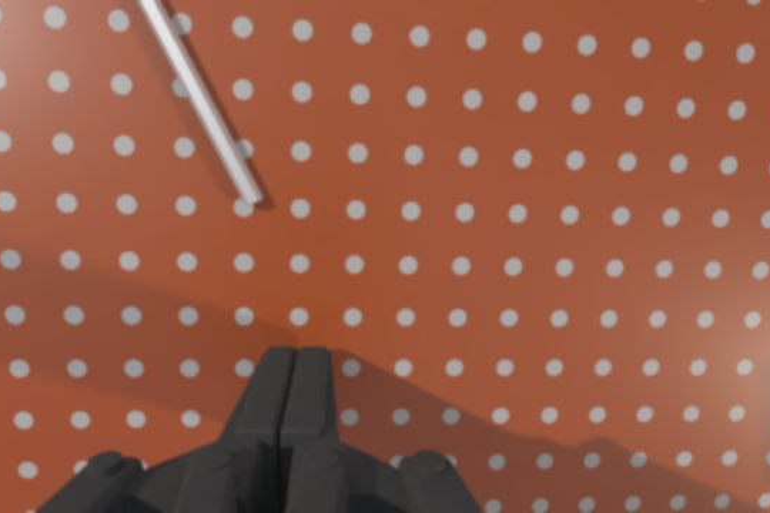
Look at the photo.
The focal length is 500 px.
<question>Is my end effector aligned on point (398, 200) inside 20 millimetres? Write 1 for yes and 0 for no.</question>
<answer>0</answer>
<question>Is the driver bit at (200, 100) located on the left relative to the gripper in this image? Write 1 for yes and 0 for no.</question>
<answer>1</answer>
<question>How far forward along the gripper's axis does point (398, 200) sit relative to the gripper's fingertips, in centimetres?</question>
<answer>0.6 centimetres more.</answer>
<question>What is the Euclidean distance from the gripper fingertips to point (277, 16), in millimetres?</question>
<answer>I'd put it at 88 millimetres.</answer>
